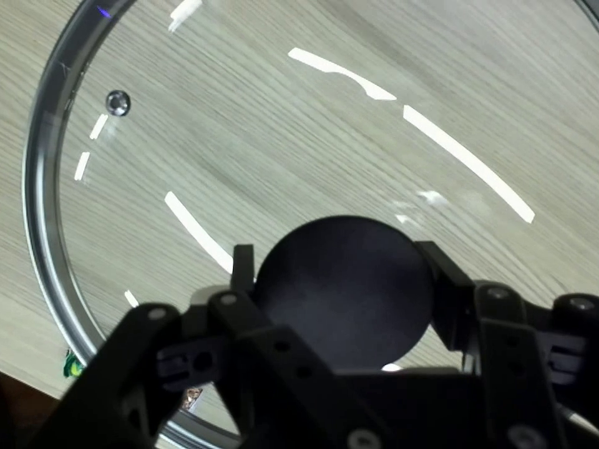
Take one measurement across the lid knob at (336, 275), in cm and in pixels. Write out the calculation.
Actual size ≈ 5.2 cm
Edge pixels: (286, 235), (418, 341)
Size in pixels = √((418 − 286)² + (341 − 235)²) = 169 px
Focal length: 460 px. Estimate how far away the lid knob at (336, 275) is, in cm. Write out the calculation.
Distance from the camera = focal length × actual size ÷ size in pixels = 460 × 5.2 ÷ 169 = 14.2 cm
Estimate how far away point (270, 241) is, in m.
0.380
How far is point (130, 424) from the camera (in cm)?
8.7
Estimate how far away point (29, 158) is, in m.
0.208
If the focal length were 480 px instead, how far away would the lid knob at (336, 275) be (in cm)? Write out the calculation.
Distance from the camera = focal length × actual size ÷ size in pixels = 480 × 5.2 ÷ 169 = 14.8 cm
